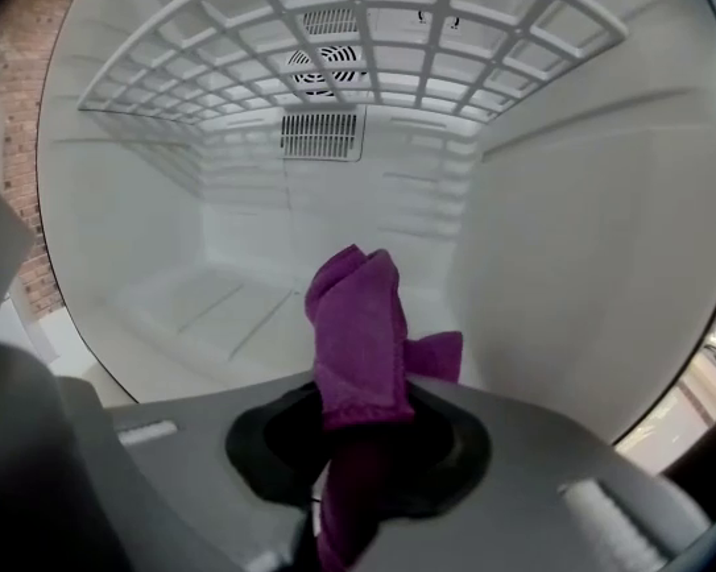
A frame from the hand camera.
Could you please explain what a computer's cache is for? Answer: A cache keeps frequently used data close at hand so the computer can get to it faster.
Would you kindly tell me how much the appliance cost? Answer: I can't tell from the photo.
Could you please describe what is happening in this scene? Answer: A gripper is holding a purple cloth inside an empty white compartment that looks like the inside of a fridge or freezer. There is a white wire-style shelf above, with slotted vents on the back wall. A bit of brick wall can be seen outside on the left.
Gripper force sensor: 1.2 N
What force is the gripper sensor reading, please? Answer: The gripper force sensor reads 1.2 N.
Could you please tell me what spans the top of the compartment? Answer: A white grid shelf
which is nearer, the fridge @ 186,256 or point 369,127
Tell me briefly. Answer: Point 369,127 is closest.
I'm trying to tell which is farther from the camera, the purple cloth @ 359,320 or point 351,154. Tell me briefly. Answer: Point 351,154 is further.
